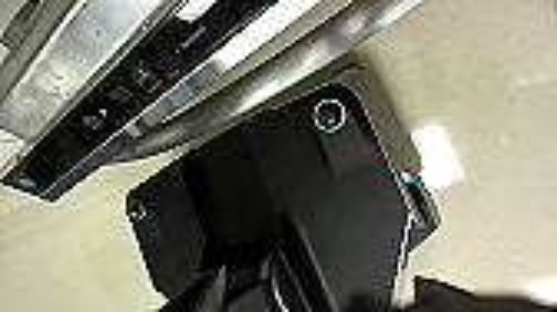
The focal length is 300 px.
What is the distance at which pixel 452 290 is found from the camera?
0.100m

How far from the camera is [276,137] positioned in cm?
54.6

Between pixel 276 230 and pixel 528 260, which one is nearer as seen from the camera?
pixel 276 230

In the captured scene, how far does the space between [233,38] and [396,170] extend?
340 mm

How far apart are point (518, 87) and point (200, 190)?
717 mm

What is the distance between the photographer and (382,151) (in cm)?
47.0

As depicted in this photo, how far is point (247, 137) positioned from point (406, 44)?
42.0cm

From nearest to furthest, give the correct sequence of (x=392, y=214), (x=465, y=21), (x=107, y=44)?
1. (x=107, y=44)
2. (x=392, y=214)
3. (x=465, y=21)

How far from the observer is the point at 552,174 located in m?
0.629

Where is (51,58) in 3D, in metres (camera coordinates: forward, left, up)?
(0.242, 0.183, 0.079)

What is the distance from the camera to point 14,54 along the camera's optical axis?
0.263m

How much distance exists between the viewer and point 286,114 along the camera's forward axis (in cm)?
53.1

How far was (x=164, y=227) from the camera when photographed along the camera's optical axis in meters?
0.721

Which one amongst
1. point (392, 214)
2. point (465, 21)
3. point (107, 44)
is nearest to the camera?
point (107, 44)

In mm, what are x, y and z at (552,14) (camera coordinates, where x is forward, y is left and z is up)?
(575, -527, 272)

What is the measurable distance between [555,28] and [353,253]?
23.00 inches

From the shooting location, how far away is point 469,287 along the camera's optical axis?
2.429ft

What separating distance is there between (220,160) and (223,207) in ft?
0.345

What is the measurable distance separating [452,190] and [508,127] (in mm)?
178

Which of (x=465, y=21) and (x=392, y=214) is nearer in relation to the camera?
(x=392, y=214)

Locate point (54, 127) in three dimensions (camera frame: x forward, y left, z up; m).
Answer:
(0.237, 0.176, 0.022)

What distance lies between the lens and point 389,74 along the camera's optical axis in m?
0.700
